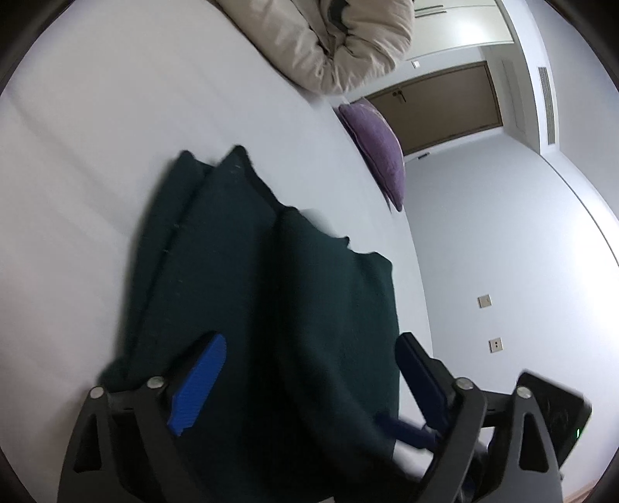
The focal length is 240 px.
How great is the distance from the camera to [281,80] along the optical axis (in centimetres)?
32.7

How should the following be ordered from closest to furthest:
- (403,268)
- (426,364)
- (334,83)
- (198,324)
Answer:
1. (426,364)
2. (198,324)
3. (334,83)
4. (403,268)

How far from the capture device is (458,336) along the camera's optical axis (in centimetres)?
128.5

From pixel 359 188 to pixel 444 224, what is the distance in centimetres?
165.6

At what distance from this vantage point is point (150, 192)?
10.8cm

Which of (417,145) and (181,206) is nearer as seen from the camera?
(181,206)

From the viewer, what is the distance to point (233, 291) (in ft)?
0.437

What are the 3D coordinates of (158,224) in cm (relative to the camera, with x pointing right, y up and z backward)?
(-7.9, 2.1, -10.5)

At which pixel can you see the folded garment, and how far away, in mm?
(270, 271), 156 mm

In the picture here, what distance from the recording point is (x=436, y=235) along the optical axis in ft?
5.870

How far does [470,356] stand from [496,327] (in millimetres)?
260

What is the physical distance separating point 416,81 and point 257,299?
8.974 feet

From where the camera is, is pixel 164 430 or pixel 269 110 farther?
pixel 269 110

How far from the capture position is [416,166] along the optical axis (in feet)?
7.667

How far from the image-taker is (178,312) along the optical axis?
0.103 meters

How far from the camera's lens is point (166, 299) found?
0.324 feet

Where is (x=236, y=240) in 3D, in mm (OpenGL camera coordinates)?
(-45, 15, -143)

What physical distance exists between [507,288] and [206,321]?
178.9cm
